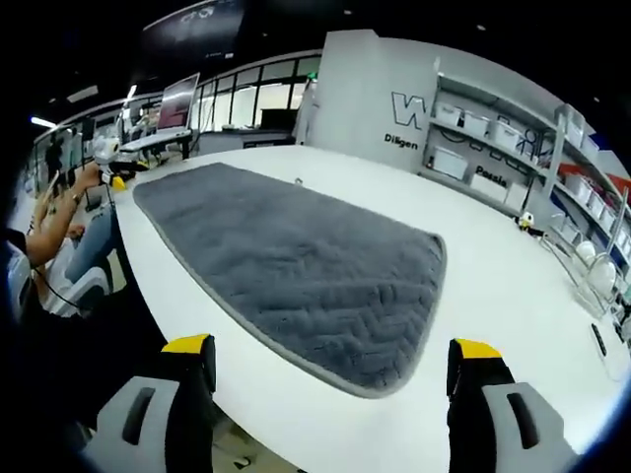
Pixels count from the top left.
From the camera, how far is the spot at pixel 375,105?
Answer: 230.3 centimetres
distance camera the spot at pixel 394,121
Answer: 229.6 centimetres
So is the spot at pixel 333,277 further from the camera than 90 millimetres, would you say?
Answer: yes
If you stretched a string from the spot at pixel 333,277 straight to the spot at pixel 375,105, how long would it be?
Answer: 290.6 centimetres
